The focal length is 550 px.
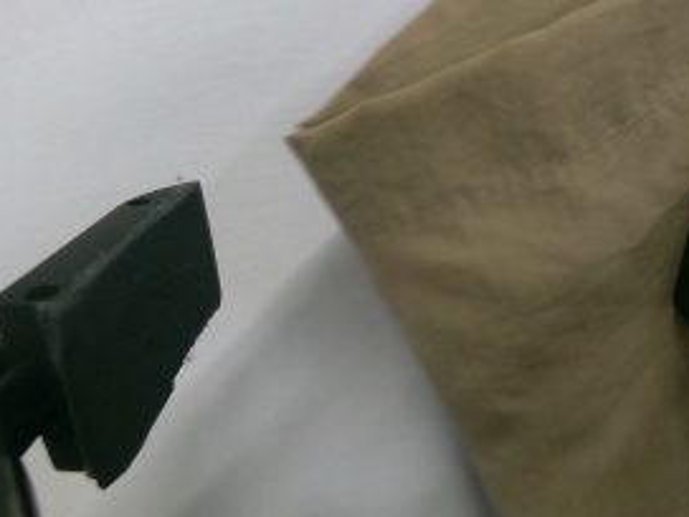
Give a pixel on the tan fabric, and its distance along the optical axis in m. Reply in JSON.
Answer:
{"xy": [583, 277], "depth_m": 0.091}

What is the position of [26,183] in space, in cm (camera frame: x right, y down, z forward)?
(-7.9, -1.9, 14.7)

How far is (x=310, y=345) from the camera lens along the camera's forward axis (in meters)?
0.128

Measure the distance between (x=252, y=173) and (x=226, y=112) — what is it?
0.068 feet

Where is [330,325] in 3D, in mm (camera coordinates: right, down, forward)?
(-3, 16, 130)

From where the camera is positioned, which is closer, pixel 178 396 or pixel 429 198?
pixel 429 198

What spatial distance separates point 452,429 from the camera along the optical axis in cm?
11.9

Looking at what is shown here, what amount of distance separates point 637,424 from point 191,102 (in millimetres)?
133

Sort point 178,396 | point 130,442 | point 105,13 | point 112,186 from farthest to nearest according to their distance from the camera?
point 105,13 → point 112,186 → point 178,396 → point 130,442

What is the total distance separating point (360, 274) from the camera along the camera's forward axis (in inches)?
5.27

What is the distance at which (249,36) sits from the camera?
163mm

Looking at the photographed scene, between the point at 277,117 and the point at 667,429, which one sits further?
the point at 277,117

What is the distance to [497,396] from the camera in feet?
0.300

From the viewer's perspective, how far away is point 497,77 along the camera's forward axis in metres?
0.092

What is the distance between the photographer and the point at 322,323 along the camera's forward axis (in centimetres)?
13.0

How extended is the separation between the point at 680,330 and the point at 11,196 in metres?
0.155

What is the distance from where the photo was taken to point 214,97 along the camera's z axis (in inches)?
6.10

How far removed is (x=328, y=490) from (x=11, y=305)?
0.074 m
